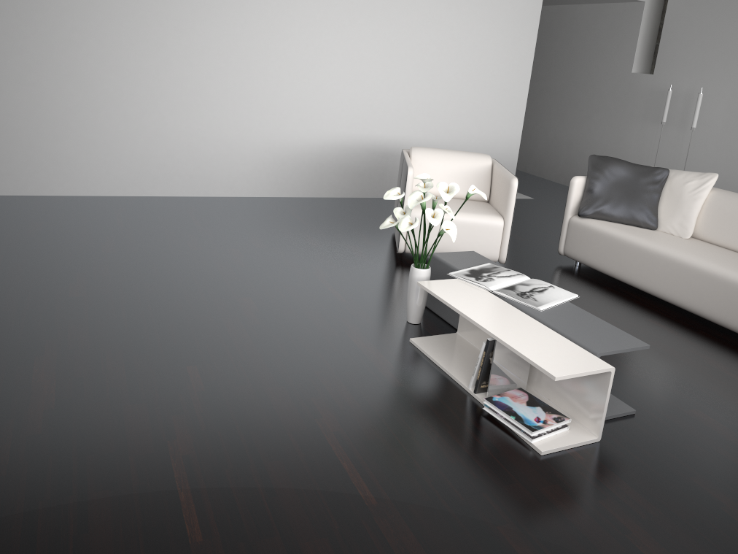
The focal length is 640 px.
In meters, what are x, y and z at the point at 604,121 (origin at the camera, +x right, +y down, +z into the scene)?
(2.82, -1.85, 7.51)

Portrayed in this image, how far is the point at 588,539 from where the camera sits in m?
2.06

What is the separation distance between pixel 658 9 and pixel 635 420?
233 inches

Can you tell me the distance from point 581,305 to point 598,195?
1.01 metres

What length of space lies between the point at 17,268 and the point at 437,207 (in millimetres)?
2606

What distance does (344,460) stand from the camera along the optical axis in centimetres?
228

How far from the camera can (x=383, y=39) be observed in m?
5.76

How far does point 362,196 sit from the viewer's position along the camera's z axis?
6240 millimetres

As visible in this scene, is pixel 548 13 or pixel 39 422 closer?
pixel 39 422

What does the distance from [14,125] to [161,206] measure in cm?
124

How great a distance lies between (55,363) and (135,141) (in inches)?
118

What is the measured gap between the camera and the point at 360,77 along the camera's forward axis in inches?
228

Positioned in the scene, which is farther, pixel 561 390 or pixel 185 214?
pixel 185 214

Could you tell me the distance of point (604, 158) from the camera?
463cm

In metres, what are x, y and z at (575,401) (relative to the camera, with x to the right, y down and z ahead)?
(0.83, 0.50, 2.66)

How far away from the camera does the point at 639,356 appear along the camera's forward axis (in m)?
3.37

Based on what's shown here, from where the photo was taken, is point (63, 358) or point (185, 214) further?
point (185, 214)

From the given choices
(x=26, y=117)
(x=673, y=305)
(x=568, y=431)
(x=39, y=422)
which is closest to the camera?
(x=39, y=422)

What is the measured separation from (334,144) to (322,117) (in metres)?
0.28

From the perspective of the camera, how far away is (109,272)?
3.68 m

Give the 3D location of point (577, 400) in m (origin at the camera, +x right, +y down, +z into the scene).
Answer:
(0.83, 0.49, 2.65)

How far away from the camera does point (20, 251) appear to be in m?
3.85

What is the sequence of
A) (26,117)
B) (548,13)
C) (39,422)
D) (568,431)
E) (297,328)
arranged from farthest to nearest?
(548,13) > (26,117) > (297,328) > (568,431) > (39,422)
